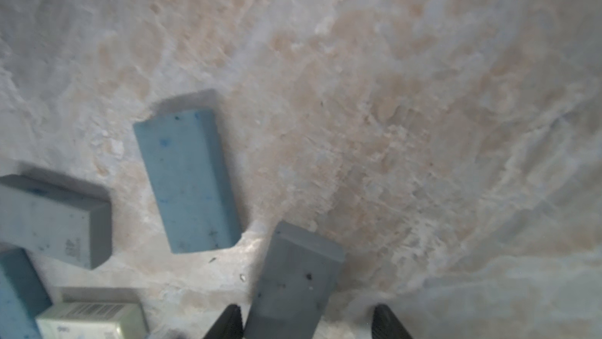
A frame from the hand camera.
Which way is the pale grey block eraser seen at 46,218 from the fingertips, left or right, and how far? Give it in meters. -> Should be 0.100 m left.
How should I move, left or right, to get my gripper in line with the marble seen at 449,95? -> My answer: right.
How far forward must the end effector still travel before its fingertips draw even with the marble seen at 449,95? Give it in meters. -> 0.017 m or so.
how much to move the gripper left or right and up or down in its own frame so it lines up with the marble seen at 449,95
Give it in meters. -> Shift 0.042 m right and 0.073 m up.
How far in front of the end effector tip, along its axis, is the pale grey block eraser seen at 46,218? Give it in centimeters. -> 1.7 cm more.
